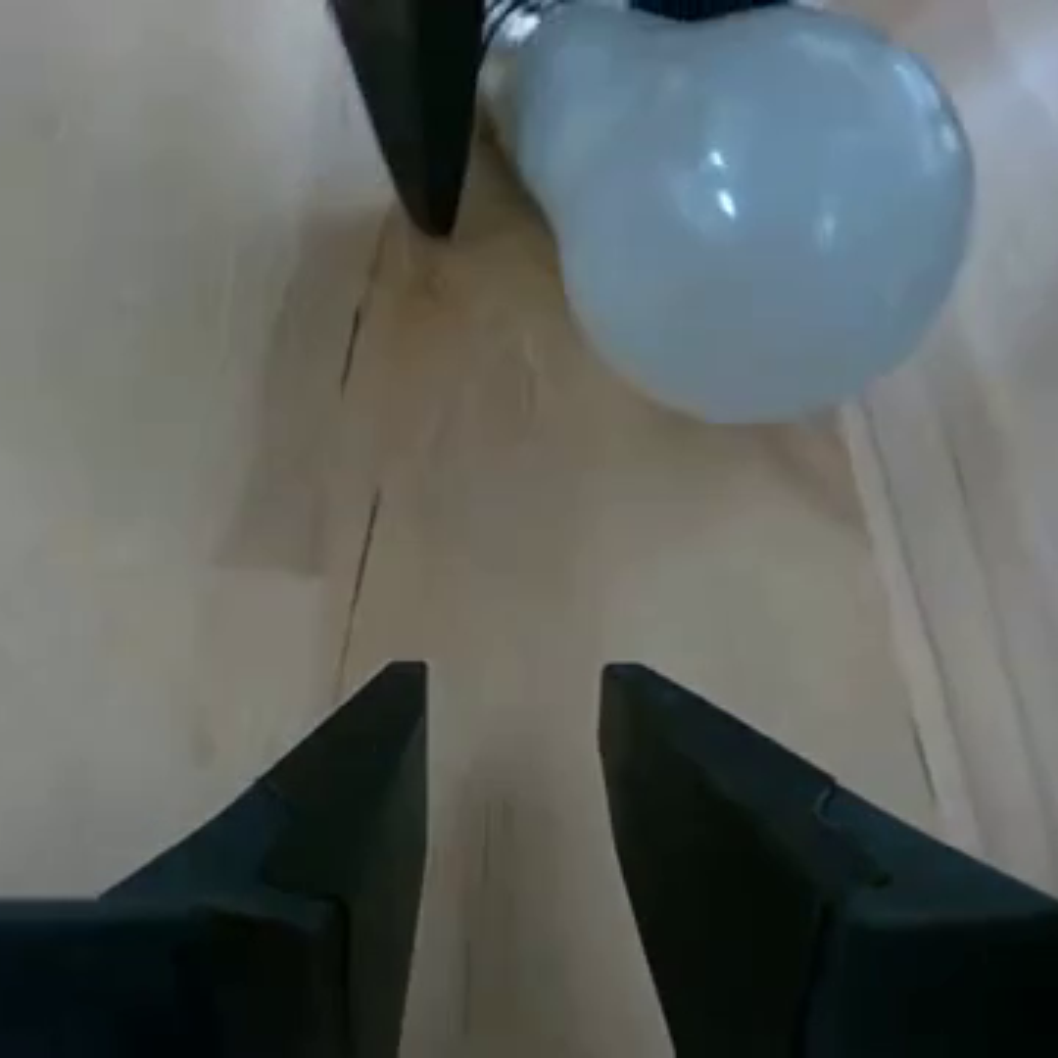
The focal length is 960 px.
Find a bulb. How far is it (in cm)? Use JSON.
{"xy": [739, 151], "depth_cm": 12.8}
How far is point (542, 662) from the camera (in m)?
0.132
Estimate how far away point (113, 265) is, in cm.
14.2
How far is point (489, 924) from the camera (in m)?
0.113
